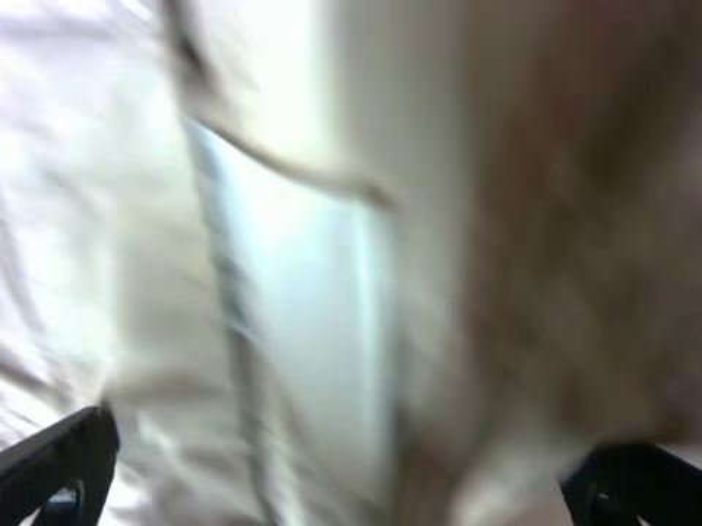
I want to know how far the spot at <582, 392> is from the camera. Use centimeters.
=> 9.2
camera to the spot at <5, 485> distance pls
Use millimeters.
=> 63
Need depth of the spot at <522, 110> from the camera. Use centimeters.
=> 7.6
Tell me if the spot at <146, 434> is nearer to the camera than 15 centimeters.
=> Yes.
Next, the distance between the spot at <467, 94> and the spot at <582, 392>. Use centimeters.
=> 6.0
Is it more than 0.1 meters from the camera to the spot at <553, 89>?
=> No.
